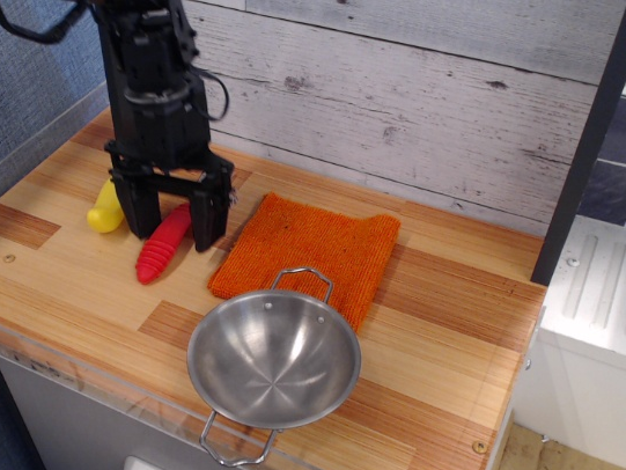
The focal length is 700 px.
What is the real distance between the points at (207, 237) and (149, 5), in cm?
15.4
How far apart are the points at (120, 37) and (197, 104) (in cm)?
6.3
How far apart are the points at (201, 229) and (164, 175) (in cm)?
4.8
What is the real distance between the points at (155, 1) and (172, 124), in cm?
8.0
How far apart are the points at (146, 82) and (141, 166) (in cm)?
7.9
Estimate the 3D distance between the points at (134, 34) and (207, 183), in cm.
10.1
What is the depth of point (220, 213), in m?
0.487
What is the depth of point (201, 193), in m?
0.453
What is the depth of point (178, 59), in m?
0.432
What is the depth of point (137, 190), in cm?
49.5
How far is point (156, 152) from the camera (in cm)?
45.8
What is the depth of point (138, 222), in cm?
50.5
